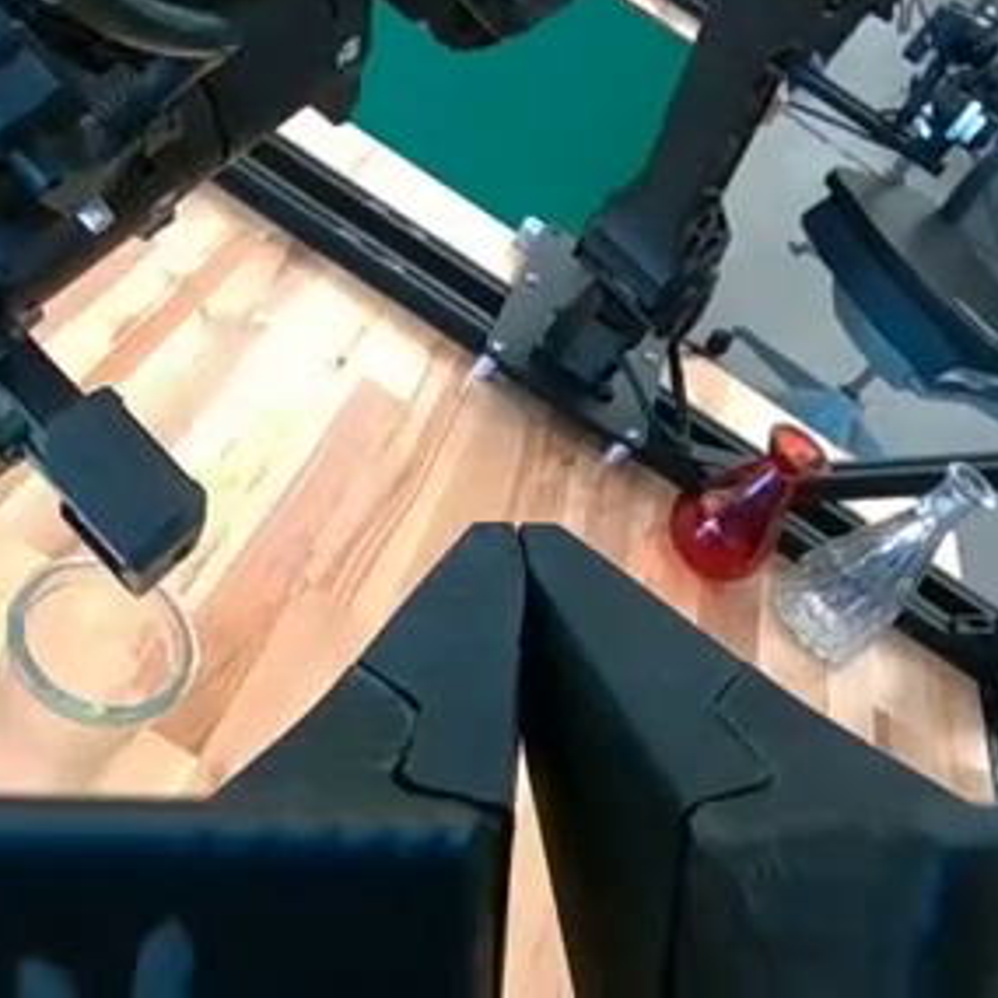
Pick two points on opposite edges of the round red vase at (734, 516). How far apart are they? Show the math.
Real size ~ 10.9 cm
Edge pixels: (688, 562), (812, 439)
Size in the image = sqrt((812 - 688)**2 + (562 - 439)**2) = 175 px
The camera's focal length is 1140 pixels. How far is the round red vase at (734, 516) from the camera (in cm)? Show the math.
Depth = focal length * real size / size in the image = 1140 * 10.9 / 175 = 71.0 cm
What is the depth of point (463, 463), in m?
0.688
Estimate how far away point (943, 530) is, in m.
0.687
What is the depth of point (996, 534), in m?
2.835
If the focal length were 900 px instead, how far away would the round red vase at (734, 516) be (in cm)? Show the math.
Depth = focal length * real size / size in the image = 900 * 10.9 / 175 = 56.1 cm
